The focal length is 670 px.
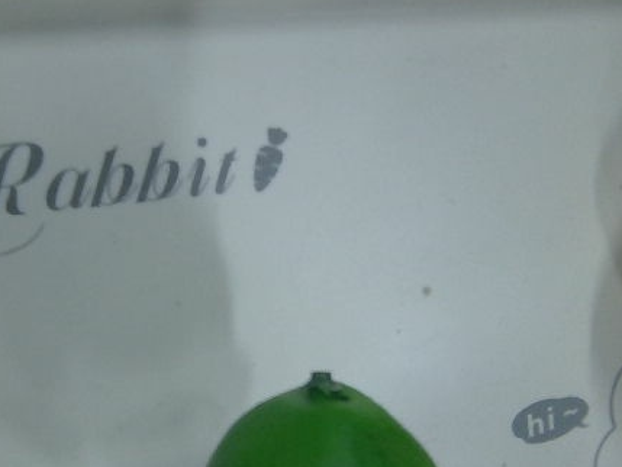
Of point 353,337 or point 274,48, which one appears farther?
point 353,337

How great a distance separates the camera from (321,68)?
0.18m

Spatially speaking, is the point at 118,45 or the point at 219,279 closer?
the point at 118,45

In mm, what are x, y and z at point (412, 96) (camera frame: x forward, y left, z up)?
(187, -27, 37)

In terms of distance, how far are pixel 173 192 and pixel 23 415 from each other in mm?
73

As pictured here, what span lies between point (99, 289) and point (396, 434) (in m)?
0.09

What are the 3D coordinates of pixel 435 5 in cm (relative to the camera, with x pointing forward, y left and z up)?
(18.2, -3.3, 6.0)

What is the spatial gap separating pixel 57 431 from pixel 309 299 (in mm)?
79

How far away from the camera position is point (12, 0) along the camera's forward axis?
0.480 ft

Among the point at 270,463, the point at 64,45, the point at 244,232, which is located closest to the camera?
the point at 270,463

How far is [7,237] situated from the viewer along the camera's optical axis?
164 millimetres

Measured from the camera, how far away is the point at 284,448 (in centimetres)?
11.9

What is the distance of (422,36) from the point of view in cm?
18.4

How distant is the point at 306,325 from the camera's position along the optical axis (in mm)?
195

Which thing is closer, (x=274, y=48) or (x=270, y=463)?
(x=270, y=463)

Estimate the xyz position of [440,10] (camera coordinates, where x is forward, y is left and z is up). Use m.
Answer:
(0.183, -0.034, 0.059)

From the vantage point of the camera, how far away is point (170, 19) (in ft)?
0.54

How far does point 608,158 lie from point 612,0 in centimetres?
4.5

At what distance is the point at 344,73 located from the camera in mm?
180

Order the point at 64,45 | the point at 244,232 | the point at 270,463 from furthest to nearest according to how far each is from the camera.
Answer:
the point at 244,232
the point at 64,45
the point at 270,463

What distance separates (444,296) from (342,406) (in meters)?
0.09

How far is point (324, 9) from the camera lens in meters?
0.17

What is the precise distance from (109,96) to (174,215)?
34mm
